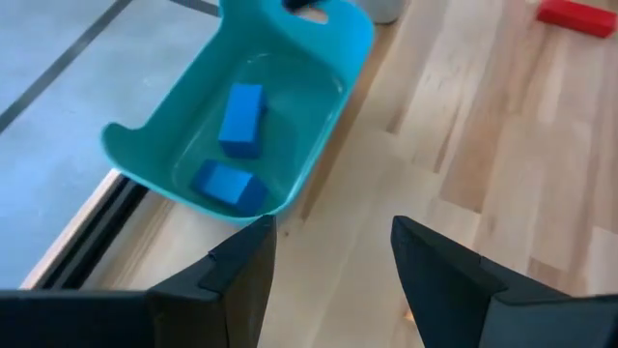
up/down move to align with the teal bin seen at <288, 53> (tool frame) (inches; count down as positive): -2.6
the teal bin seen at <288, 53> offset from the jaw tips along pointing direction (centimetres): 25.0
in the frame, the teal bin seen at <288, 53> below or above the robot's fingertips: above
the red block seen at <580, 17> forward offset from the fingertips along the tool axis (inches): 11.0
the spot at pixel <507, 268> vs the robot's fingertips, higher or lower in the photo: lower
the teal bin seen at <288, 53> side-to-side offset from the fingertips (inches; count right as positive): -1.4
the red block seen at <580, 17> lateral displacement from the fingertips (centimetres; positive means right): +28.1
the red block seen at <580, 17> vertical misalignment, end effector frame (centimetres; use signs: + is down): -10.3
